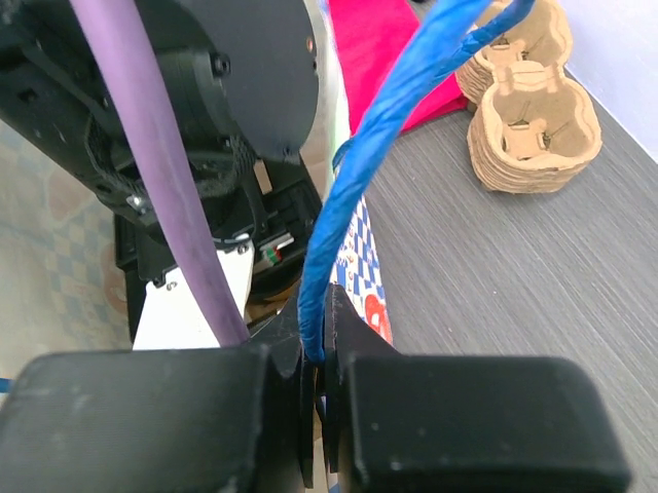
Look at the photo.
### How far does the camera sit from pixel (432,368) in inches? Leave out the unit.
1.3

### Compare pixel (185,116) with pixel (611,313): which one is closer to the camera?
pixel (185,116)

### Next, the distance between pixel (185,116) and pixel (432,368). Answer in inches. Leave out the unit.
4.1

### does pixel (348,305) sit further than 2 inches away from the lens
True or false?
True.

